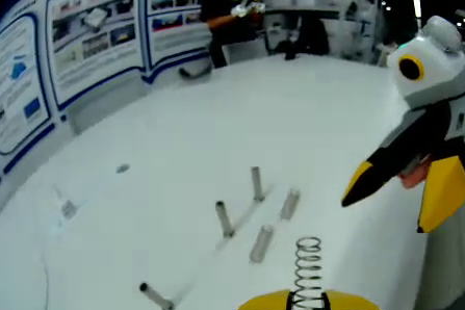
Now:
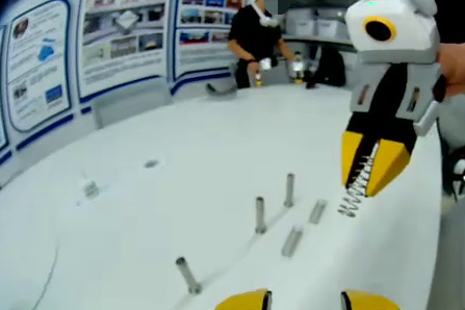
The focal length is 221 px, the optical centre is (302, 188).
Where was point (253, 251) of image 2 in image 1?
[221, 258]
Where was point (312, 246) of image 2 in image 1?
[284, 247]
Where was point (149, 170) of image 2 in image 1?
[121, 176]
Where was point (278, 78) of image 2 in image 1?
[255, 52]
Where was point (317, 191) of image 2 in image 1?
[291, 180]
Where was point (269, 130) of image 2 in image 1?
[243, 112]
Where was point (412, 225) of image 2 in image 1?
[398, 211]
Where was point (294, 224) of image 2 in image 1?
[264, 222]
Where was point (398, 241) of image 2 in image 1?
[382, 233]
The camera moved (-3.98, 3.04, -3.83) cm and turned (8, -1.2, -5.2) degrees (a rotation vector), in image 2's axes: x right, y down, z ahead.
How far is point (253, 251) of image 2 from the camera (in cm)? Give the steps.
Same point in image 1: (221, 258)
Lens distortion: too large to triangulate
Depth ≈ 27.9 cm
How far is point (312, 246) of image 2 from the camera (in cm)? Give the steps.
Same point in image 1: (284, 247)
Lens distortion: small
With the camera's turn undone = (284, 247) rotated by (-8, 1.2, 5.2) degrees = (281, 280)
Shift in y = 280 − 246 = 34 px
Pixels from centre = 280 − 188 = 92 px
Depth = (focal length × move down − pixels from centre × move ahead) ÷ shift = (221 × 3.04 − 92 × (-3.83)) ÷ 34 = (671.84 − (-352.36)) ÷ 34 = 1024.2 ÷ 34 = 30.1 cm
